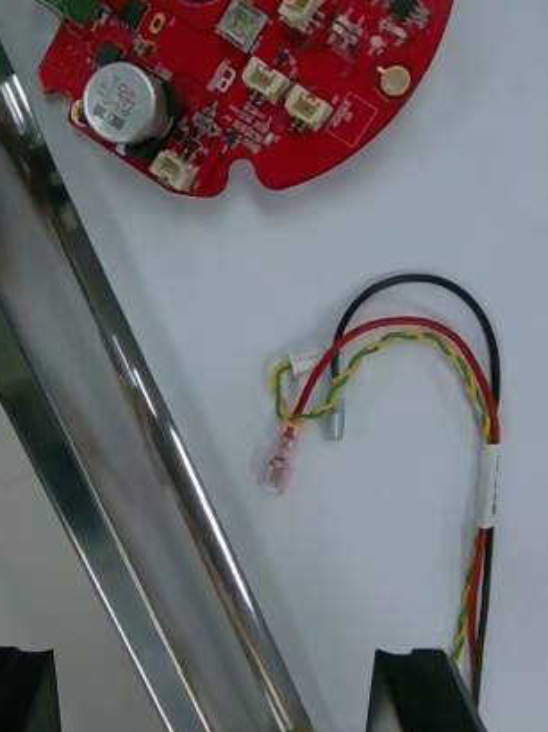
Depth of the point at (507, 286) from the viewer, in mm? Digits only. 173
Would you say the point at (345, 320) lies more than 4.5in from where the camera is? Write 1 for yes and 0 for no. 1
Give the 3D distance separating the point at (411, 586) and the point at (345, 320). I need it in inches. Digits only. 3.1
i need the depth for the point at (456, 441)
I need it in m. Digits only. 0.187
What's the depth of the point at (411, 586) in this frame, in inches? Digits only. 7.9
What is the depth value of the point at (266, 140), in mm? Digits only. 150
